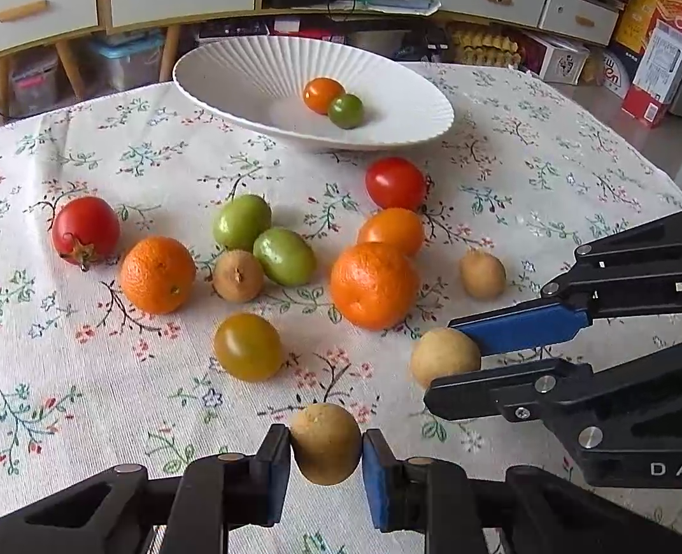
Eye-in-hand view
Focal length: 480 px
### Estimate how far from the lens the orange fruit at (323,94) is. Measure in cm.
34.9 centimeters

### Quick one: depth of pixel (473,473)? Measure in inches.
7.1 inches

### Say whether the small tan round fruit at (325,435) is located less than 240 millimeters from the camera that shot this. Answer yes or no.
yes

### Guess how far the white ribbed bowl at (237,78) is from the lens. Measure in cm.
35.3 centimeters

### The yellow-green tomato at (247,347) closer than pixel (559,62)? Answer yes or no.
yes

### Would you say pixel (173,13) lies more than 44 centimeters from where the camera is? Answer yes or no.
yes

